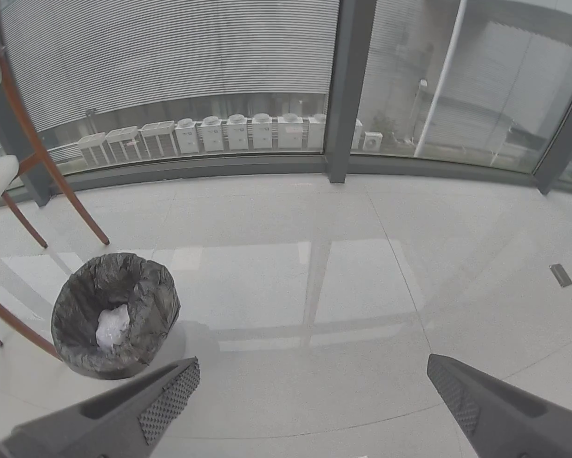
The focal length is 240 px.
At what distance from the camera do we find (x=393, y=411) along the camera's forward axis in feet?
1.36

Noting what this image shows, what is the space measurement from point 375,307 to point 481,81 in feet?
3.58

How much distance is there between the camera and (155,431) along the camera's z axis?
0.197ft

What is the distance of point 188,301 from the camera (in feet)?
2.07

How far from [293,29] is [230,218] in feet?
2.33

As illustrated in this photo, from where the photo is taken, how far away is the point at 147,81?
796 millimetres

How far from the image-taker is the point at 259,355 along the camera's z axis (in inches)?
20.75

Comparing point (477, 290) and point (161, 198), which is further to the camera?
point (161, 198)

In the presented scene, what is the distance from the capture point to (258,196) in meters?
0.94

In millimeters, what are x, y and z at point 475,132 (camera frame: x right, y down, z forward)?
(944, -509, 957)

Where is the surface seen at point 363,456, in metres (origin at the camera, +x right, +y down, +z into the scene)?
(0.146, 0.462, 0.351)

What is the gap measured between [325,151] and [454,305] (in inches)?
31.37

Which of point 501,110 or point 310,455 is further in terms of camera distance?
point 501,110

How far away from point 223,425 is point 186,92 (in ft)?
3.50

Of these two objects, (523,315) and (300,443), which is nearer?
(300,443)

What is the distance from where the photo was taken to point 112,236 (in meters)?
0.80

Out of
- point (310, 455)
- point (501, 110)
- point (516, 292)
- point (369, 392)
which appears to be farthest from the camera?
point (501, 110)

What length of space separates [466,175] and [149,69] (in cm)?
153.6

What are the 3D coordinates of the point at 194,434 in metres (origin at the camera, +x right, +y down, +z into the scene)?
(-0.204, 0.422, 0.391)

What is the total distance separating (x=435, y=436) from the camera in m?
0.36

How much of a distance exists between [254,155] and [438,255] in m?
0.86

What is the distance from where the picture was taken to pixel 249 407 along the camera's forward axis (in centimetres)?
43.8

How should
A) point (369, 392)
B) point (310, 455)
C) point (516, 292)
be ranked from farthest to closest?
point (516, 292) → point (369, 392) → point (310, 455)
